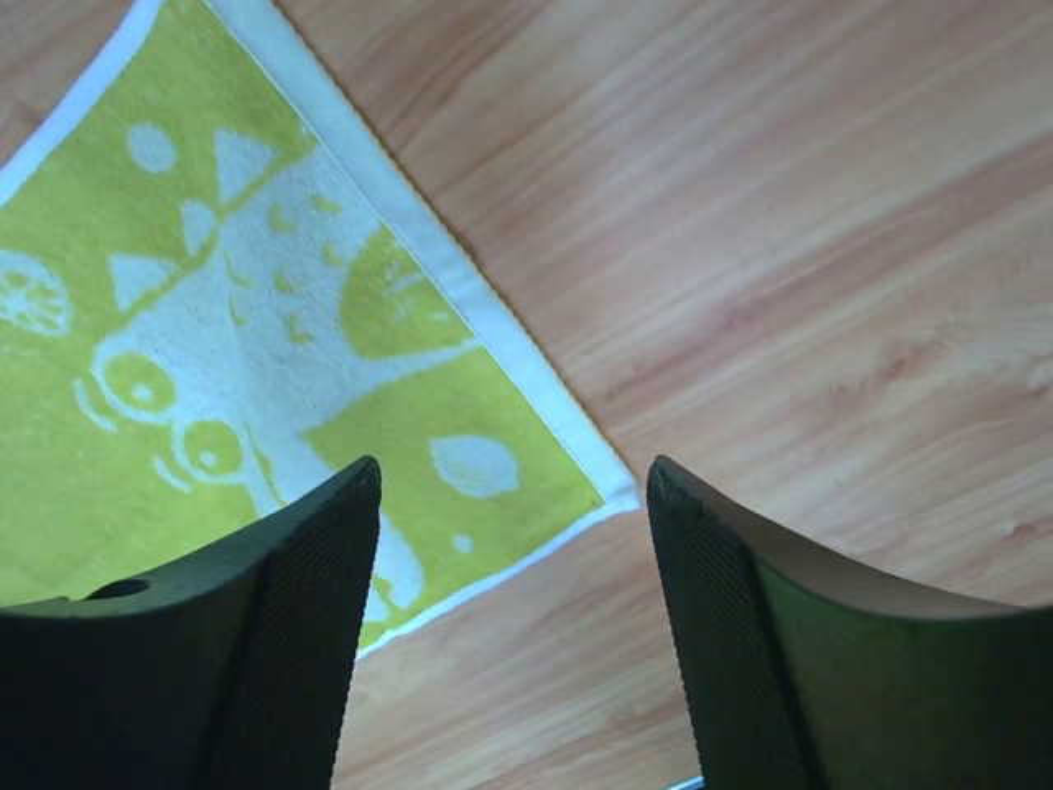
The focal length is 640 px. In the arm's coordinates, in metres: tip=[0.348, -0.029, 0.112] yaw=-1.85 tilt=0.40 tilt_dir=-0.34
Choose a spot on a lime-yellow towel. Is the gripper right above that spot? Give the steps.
Lime-yellow towel: pixel (239, 311)
Spot straight below the gripper: (510, 330)
Gap right in the image: about -0.096 m
Gap up in the image: about 0.010 m
Image right, in the arm's axes = (cos(yaw), sin(yaw)) = (cos(-1.85), sin(-1.85)) = (-0.276, -0.961)
Image up, in the arm's axes = (-sin(yaw), cos(yaw)) = (0.961, -0.276)
Move = gap right * image right + gap up * image up = -0.096 * (-0.276, -0.961) + 0.010 * (0.961, -0.276) = (0.036, 0.089) m
Goal = tip + move = (0.348, -0.029) + (0.036, 0.089) = (0.384, 0.060) m
Length of the move = sqrt(0.036^2 + 0.089^2) = 0.096 m
Lined up (within 0.02 m)? 0.096 >= 0.02, so no
